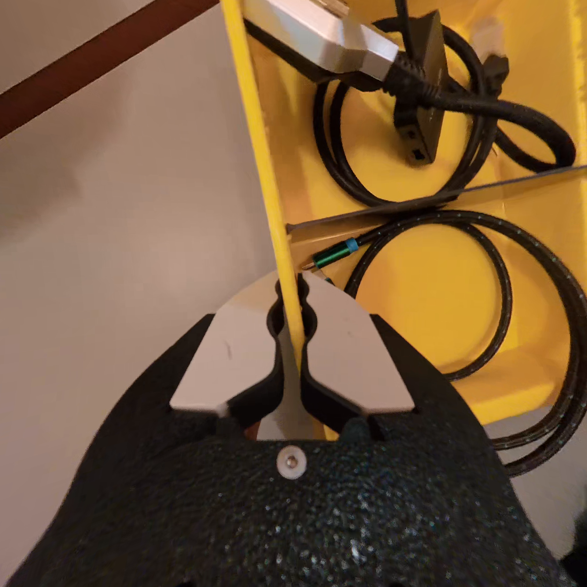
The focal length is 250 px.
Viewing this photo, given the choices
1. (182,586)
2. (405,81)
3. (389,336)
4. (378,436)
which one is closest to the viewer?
(182,586)

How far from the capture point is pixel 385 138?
18.4 cm

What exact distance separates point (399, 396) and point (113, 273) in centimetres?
19.6

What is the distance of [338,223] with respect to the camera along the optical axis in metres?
0.172

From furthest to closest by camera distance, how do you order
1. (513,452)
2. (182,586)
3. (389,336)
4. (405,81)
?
1. (513,452)
2. (405,81)
3. (389,336)
4. (182,586)

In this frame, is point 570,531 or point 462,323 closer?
point 462,323

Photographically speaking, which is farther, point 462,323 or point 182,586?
point 462,323

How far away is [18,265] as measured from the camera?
6.62 inches

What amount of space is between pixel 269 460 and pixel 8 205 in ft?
0.775

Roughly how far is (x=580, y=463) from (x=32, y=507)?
0.486 meters

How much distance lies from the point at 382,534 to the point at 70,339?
0.728 feet

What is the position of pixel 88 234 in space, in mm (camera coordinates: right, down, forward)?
(-143, -41, 172)

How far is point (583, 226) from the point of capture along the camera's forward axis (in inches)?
6.27

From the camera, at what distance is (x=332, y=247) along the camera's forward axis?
17.7 centimetres

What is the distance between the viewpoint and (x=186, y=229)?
7.07 inches

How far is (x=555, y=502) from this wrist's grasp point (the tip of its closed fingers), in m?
0.359

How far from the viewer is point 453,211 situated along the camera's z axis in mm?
174

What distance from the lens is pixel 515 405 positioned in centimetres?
17.1

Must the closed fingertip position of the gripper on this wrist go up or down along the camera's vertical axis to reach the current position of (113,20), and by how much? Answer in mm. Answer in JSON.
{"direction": "up", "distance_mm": 168}

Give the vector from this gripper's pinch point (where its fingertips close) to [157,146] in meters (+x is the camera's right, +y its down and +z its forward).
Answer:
(-0.094, -0.092, 0.028)

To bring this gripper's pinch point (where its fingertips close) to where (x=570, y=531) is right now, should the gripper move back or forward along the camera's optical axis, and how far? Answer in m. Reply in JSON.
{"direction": "forward", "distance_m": 0.110}

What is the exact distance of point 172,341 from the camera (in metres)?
0.186

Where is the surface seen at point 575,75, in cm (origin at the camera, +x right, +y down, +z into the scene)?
(17.2, -13.3, 15.0)

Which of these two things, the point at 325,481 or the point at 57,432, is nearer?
the point at 325,481

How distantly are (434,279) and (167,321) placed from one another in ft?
0.696

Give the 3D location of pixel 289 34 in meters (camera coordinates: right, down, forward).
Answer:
(-0.002, -0.103, 0.098)
